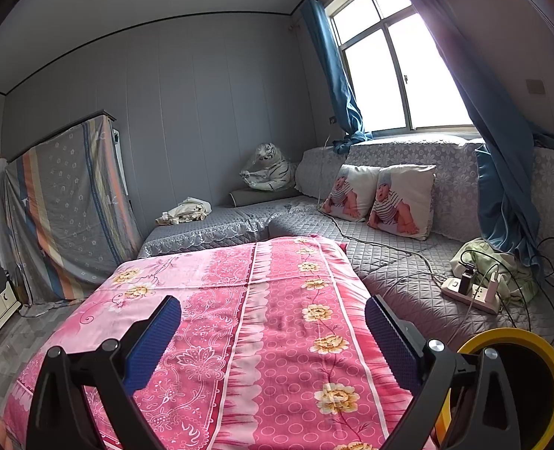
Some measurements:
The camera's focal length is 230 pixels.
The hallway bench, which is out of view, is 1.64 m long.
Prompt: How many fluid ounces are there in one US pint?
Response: 16 US fluid ounces

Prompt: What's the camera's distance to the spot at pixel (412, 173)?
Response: 3.2 feet

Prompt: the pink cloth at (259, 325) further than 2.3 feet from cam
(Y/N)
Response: N

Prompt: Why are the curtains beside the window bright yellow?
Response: They are not yellow; they are blue.

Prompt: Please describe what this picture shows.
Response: The picture shows a room with a pink floral cover in the foreground, a grey quilted sofa with two printed cushions, and a window with curtains, with dark gripper jaws at the lower edges.

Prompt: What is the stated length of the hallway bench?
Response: 1.64 m

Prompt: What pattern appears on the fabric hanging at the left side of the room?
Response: The hanging fabric has vertical stripes in several colours.

